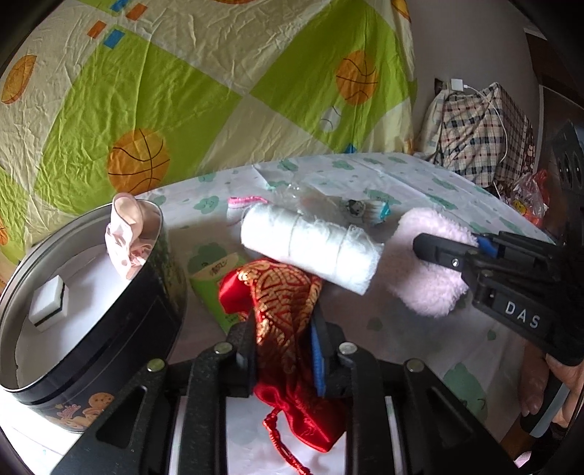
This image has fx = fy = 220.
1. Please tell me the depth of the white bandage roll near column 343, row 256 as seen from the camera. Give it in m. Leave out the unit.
0.105
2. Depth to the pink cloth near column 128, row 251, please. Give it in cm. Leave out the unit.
19.1
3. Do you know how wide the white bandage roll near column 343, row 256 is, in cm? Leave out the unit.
2.6
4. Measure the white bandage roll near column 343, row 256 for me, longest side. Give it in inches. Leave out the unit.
2.9
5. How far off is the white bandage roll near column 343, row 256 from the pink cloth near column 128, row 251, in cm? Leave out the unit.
20.9
